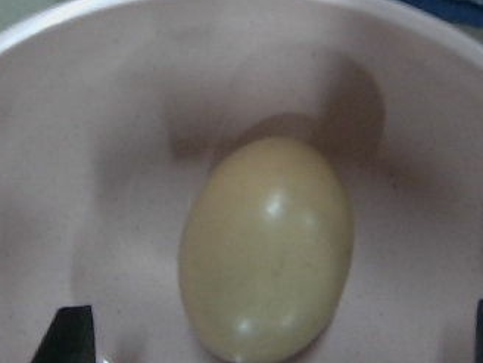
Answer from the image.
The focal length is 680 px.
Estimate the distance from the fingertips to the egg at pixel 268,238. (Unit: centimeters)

About 2.2 centimeters.

